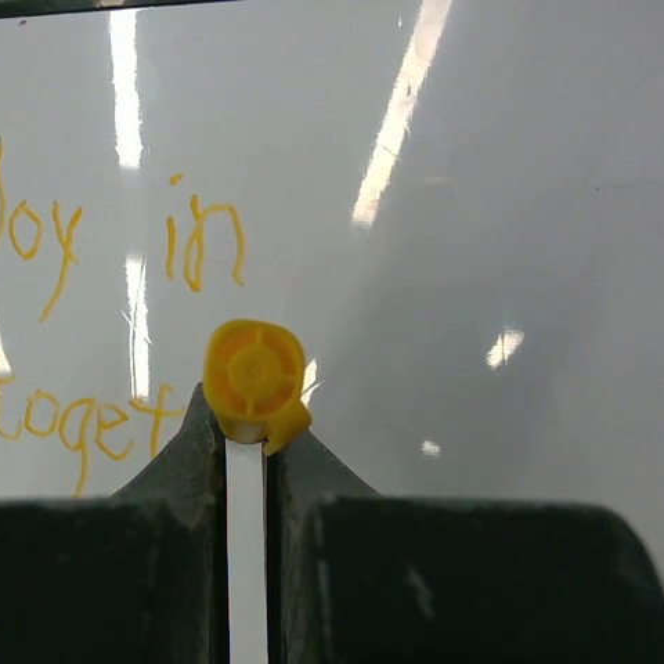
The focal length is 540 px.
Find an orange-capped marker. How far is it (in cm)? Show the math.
Position in the image: (253, 365)
Edge pixels: (205, 392), (301, 382)
Apparent span = sqrt((301 - 205)**2 + (392 - 382)**2) = 97 px
Actual span ~ 1.3 cm
Distance from the camera = focal length * actual span / apparent span = 540 * 1.3 / 97 = 7.2 cm
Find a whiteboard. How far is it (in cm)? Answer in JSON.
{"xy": [457, 180], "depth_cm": 17.9}
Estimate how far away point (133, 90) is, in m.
0.20
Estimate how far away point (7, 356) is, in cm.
24.8
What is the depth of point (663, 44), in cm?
15.6
